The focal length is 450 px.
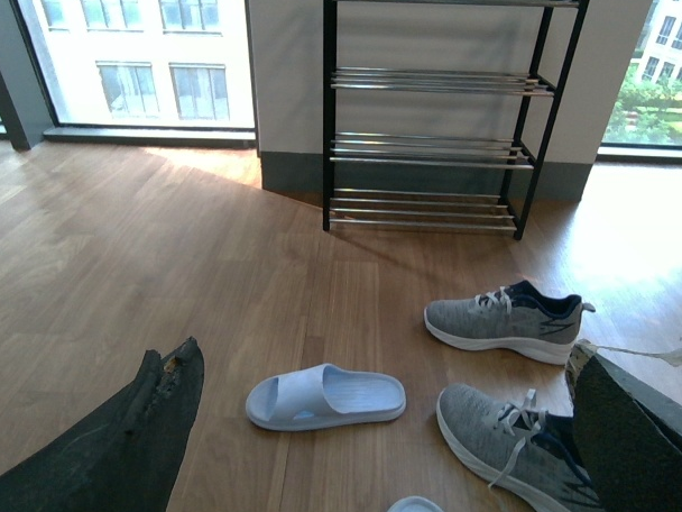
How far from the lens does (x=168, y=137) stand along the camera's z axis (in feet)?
5.284

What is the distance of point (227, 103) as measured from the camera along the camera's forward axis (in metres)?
1.763

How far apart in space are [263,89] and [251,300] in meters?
0.606

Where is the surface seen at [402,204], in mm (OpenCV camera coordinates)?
(171, -142, 1252)

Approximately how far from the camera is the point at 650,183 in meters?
1.370

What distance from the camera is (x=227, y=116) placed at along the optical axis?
1.783 metres

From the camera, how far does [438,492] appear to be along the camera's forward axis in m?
0.579

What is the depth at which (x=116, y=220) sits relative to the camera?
3.858 ft

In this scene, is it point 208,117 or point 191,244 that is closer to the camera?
point 191,244

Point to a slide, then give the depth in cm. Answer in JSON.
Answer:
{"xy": [324, 395], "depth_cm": 62.3}

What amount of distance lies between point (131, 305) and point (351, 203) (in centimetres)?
63.1

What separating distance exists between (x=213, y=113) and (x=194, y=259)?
97.6cm

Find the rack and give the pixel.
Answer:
(432, 80)

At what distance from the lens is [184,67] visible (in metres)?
1.697

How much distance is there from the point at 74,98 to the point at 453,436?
187.0 centimetres

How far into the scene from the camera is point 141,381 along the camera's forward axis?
0.080 m

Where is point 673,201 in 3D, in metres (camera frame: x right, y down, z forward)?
(0.949, -0.155, 1.267)

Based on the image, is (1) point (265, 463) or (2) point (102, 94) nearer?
(1) point (265, 463)

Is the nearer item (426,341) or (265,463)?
(265,463)
